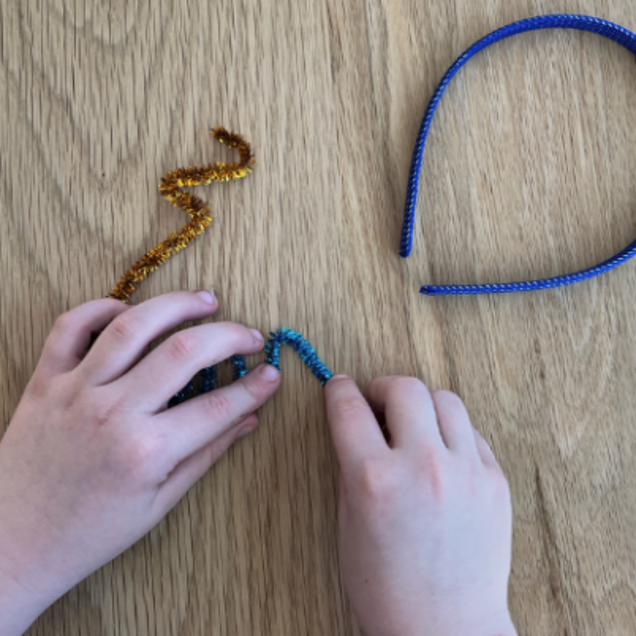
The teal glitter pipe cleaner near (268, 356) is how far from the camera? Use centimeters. I'd say 49.6 centimeters.
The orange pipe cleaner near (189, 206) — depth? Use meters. It's roughly 0.496 meters from the lens.
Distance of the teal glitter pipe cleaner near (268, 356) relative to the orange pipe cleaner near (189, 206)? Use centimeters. About 7.0 centimeters apart.
